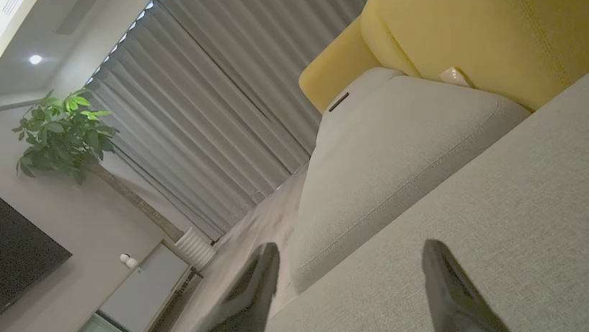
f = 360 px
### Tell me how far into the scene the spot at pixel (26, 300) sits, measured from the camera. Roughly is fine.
2.4 m

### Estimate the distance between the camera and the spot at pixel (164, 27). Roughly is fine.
3.9 m

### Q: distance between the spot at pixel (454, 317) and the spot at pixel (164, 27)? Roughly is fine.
4.2 m

